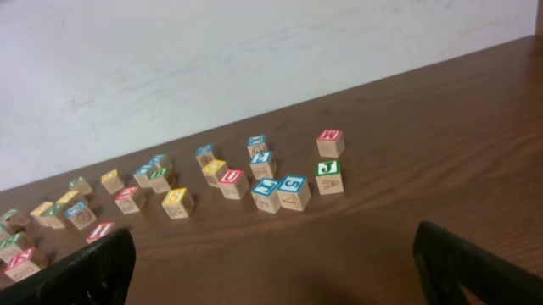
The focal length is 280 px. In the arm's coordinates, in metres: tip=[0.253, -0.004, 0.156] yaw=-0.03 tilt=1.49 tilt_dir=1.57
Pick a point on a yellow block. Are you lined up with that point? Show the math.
Yellow block: pixel (215, 164)
Where the gripper would land, going straight down: below the picture
Gap right in the picture ≈ -0.126 m
Gap up in the picture ≈ 0.297 m
Picture right, in the arm's axes = (cos(yaw), sin(yaw)) = (cos(-0.03), sin(-0.03)) = (1.000, -0.030)
Picture up, in the arm's axes = (-sin(yaw), cos(yaw)) = (0.030, 1.000)
Move = gap right × picture right + gap up × picture up = -0.126 × (1.000, -0.030) + 0.297 × (0.030, 1.000) = (-0.117, 0.301) m
Target = tip + move = (0.253, -0.004) + (-0.117, 0.301) = (0.136, 0.297) m
Distance to move = √((-0.117)² + 0.301²) = 0.323 m
Lined up (within 0.02 m)? 0.323 ≥ 0.02, so no
